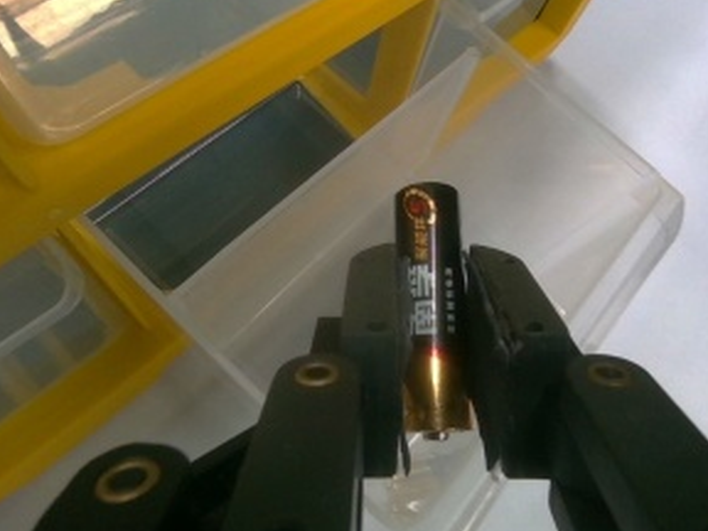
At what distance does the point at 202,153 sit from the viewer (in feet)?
0.74

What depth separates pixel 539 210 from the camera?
0.26m

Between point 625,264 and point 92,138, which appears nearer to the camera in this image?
point 92,138

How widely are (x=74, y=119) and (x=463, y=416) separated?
0.09m

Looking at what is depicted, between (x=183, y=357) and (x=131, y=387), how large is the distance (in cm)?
2.7

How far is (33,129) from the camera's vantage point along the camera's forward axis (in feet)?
0.31

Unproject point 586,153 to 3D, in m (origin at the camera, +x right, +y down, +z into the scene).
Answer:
(0.123, -0.059, 0.274)

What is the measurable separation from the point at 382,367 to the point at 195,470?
2.7 centimetres

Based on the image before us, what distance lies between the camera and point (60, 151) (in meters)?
0.10

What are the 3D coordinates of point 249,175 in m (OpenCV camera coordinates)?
(-0.044, -0.038, 0.227)

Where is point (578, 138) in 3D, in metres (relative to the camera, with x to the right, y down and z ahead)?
(0.120, -0.068, 0.277)

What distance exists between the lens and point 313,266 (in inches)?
8.93

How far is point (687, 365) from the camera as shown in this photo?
0.24 meters

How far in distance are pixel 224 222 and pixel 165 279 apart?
0.105ft

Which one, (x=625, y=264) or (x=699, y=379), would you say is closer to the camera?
(x=625, y=264)

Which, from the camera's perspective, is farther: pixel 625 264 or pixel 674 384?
pixel 674 384

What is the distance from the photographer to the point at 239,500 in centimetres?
5.2

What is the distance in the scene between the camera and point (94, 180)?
0.11 metres

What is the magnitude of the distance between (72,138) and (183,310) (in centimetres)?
3.9

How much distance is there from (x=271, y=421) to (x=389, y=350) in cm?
2.0

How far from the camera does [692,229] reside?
266 mm

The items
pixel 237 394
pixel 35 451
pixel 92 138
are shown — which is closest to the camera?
pixel 92 138

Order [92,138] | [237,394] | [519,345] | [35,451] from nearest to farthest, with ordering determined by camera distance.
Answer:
[519,345], [92,138], [35,451], [237,394]
